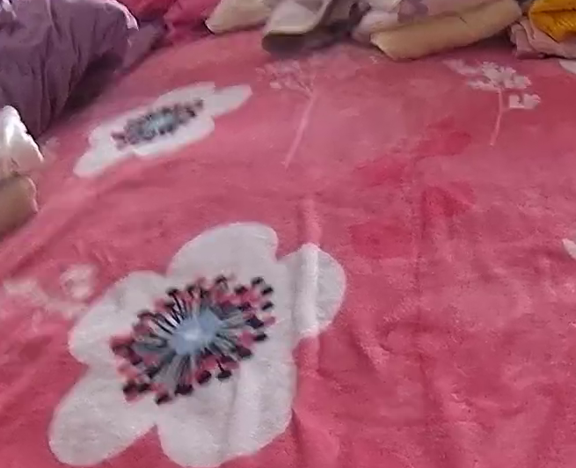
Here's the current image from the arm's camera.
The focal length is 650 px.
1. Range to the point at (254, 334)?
436 mm
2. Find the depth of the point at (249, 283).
488 mm
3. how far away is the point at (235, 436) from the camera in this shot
365 mm
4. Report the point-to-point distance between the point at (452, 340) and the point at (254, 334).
134 mm
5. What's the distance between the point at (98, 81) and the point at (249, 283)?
646 mm
